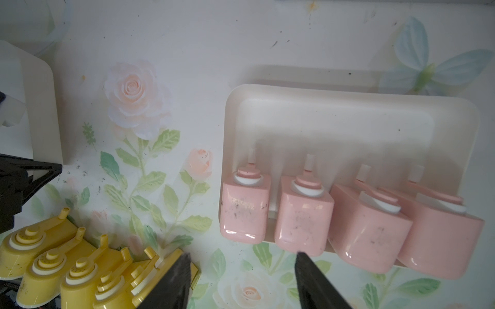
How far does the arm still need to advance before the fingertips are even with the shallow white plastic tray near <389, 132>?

Around 159 millimeters.

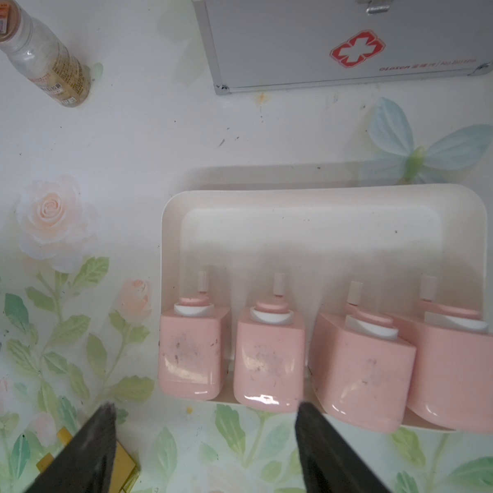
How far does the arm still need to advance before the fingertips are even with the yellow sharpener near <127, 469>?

Around 110 millimeters.

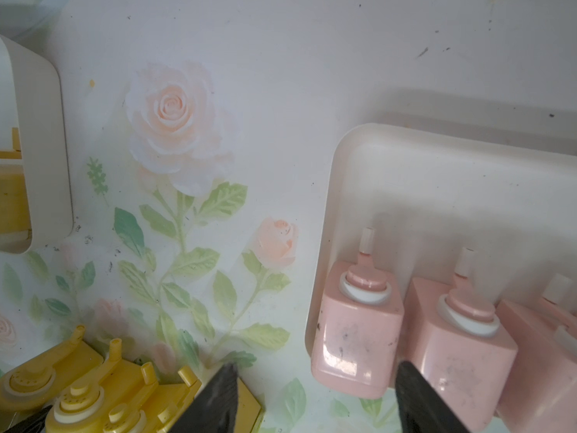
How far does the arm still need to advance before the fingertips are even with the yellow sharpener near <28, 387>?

Around 93 millimeters.

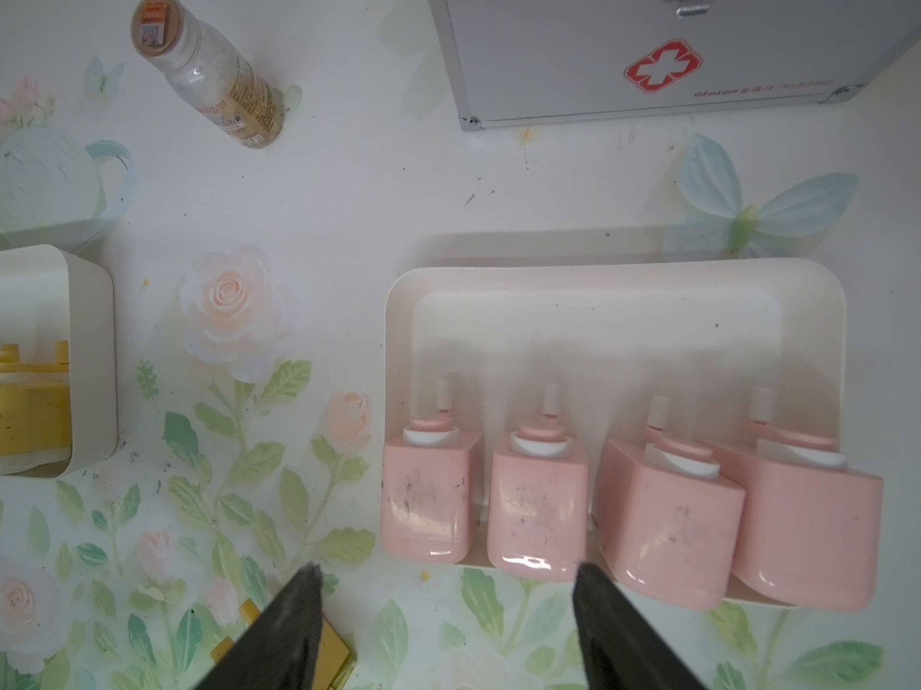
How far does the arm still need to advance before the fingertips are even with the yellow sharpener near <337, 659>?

Around 109 millimeters.

